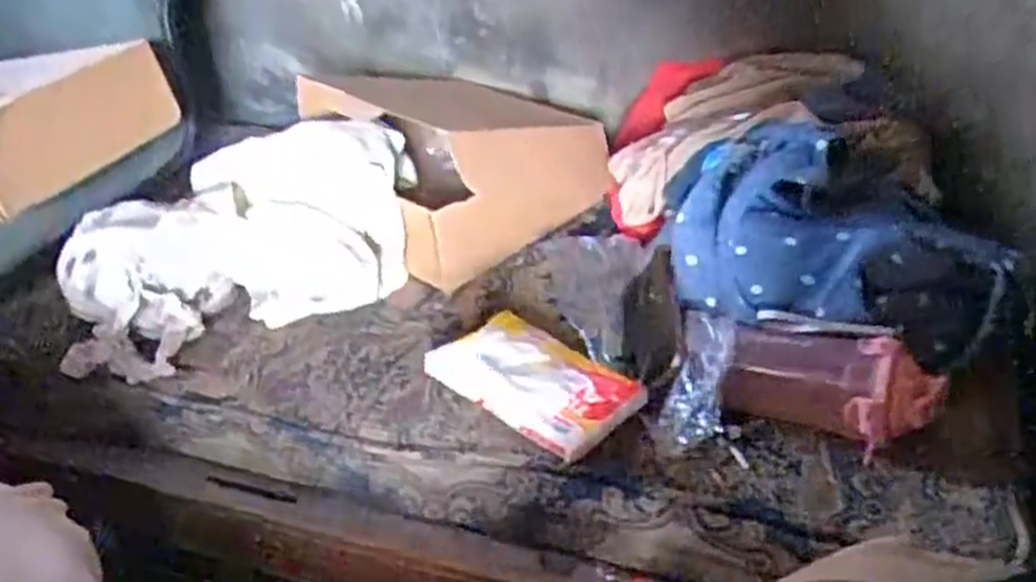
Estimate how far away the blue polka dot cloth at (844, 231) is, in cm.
73.6
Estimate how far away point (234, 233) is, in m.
0.811
